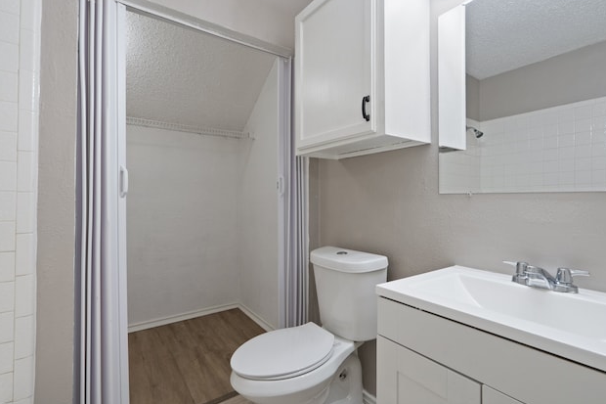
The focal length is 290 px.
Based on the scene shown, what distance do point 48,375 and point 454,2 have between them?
210 cm

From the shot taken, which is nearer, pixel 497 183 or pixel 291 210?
pixel 497 183

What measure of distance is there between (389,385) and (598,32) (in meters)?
1.23

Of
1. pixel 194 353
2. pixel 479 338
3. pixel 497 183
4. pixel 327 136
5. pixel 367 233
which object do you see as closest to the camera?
pixel 479 338

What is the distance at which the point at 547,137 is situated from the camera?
947 mm

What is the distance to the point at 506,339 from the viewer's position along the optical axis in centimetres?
63

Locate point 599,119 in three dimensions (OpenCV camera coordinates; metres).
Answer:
(0.87, -0.24, 0.84)

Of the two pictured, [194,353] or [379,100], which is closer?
[379,100]

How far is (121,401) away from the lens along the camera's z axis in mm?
1216

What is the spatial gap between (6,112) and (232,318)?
2.20m

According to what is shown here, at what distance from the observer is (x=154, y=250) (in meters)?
2.54

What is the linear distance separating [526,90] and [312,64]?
0.87 m

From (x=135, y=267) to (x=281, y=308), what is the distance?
145cm

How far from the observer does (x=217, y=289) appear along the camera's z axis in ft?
9.26

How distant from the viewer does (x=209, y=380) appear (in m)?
1.80

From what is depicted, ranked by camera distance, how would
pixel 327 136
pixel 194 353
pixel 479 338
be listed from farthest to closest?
pixel 194 353 > pixel 327 136 > pixel 479 338

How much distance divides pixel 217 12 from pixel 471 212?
1483mm

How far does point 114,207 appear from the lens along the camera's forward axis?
122cm

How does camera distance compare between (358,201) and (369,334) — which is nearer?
(369,334)

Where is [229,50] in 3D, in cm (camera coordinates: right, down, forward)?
(-55, -112, 217)

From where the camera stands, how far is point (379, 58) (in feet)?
3.51

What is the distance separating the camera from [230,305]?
2898 millimetres

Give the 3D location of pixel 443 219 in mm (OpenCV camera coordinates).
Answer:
(584, 73, 1209)
